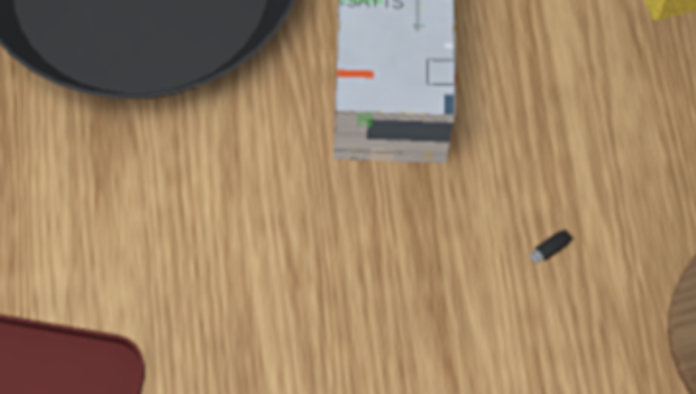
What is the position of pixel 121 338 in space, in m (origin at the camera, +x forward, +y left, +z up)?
(1.113, 0.146, -0.091)

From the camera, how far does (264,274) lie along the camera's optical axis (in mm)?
1150

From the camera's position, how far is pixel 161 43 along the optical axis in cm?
122.0

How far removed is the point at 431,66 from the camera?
1.141m

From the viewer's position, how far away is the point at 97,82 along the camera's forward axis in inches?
47.41

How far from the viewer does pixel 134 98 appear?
115.3cm

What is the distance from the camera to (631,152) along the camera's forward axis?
1199 millimetres

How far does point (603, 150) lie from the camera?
3.933ft

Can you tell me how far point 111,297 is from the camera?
1.139 metres

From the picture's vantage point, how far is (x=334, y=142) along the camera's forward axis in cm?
116.6
